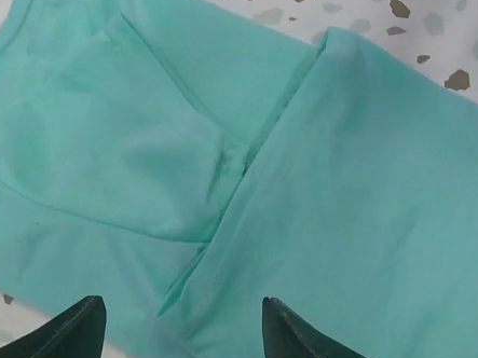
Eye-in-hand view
How far is it from the fingertips to the teal cloth at pixel (145, 150)?
[a] 7.3 centimeters
[b] 14.8 centimeters
b
